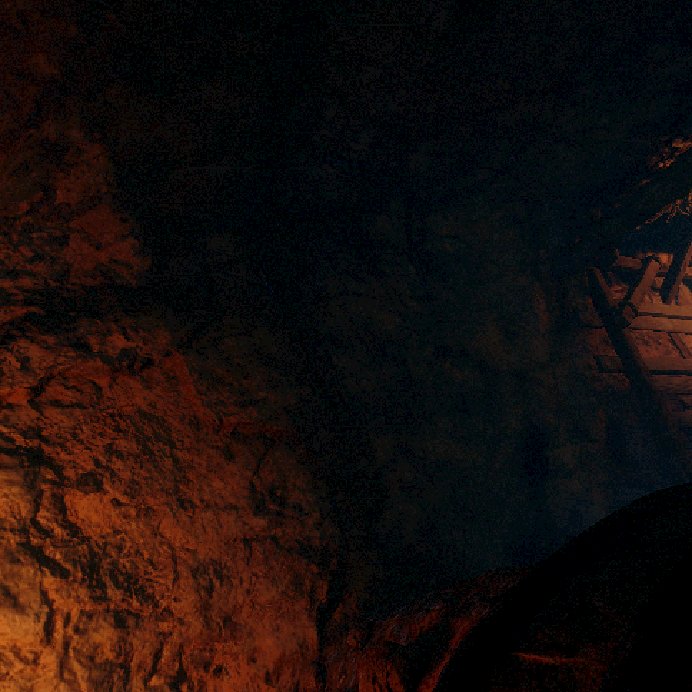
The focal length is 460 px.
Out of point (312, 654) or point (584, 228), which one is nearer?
point (312, 654)

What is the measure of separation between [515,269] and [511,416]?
2.08m

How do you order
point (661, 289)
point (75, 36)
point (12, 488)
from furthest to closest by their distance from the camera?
point (661, 289), point (12, 488), point (75, 36)

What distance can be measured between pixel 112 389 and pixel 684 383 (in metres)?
7.22

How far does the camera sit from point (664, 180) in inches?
210

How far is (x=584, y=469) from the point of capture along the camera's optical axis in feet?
18.9

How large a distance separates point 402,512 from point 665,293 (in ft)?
20.4

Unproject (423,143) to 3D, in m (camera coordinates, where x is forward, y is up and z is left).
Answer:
(5.21, 2.29, -0.89)

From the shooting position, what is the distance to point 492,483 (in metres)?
5.11

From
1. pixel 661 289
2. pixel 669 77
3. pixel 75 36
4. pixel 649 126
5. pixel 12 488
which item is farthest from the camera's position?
pixel 661 289

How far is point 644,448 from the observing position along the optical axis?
21.0 ft

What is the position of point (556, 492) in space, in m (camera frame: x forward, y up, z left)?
(5.65, -1.83, -2.64)

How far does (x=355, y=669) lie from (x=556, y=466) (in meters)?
4.10

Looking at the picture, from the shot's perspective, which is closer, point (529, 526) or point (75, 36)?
point (75, 36)

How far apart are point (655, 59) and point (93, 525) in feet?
22.8

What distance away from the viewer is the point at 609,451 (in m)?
6.23

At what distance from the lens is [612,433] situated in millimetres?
6347

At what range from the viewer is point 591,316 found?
6369 mm

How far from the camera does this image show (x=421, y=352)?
5451 mm

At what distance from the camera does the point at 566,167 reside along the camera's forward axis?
19.7 ft

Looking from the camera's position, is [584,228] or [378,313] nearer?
[378,313]

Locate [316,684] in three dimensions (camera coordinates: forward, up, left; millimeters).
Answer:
(2839, -2124, 180)

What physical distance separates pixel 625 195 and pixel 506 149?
2.19 m
